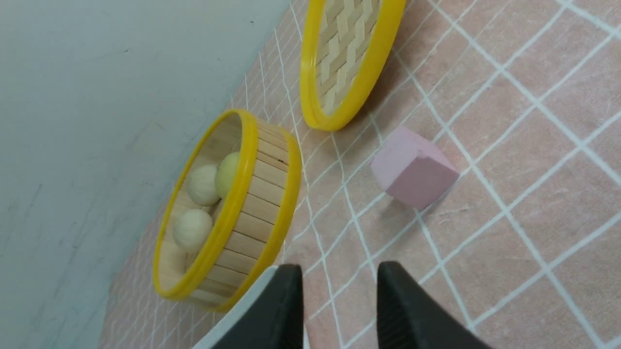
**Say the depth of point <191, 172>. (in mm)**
Point <191, 172> sits about 582 millimetres away.

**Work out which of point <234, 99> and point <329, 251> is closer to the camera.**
That's point <329, 251>.

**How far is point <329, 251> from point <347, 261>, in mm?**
Best guess: 28 millimetres.

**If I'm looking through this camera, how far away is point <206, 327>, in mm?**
Close to 501 millimetres.

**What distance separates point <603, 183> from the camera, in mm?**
Estimated at 198 millimetres.

